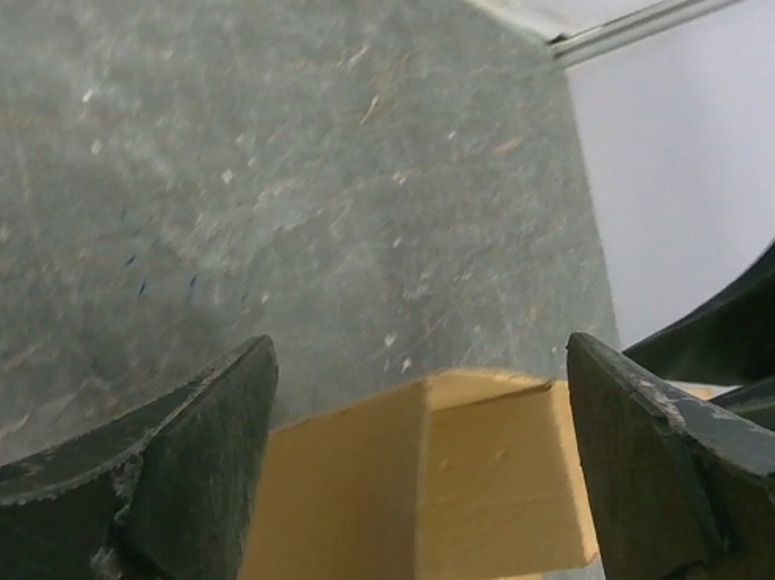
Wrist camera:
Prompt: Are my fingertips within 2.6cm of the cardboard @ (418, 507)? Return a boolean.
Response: False

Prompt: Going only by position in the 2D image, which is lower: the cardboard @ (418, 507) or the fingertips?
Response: The cardboard @ (418, 507)

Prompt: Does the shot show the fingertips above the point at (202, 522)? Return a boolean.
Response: True

